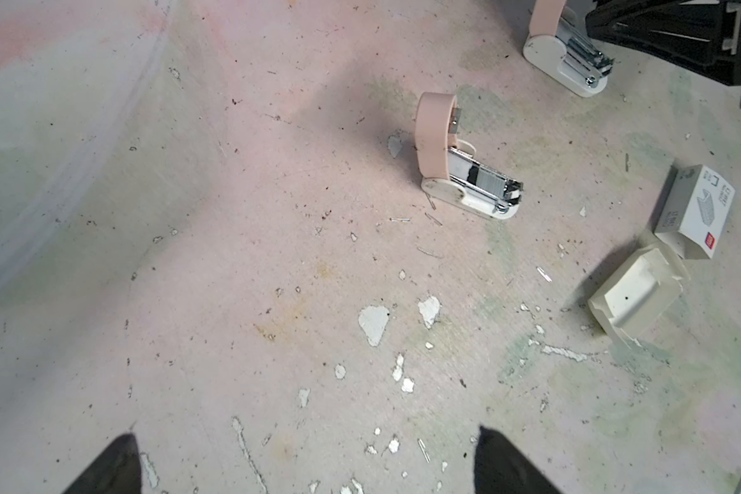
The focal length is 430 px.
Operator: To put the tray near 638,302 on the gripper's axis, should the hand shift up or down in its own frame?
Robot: Shift down.
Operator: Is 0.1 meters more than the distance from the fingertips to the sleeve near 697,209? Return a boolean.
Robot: False
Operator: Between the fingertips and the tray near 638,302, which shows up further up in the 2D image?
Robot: In the 2D image, the tray near 638,302 appears further up.
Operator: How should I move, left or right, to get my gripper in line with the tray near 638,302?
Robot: Measured against the claw, the tray near 638,302 lies right.
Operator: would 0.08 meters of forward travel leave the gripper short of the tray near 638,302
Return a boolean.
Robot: True
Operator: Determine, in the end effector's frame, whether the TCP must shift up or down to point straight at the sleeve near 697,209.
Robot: Move the gripper down.
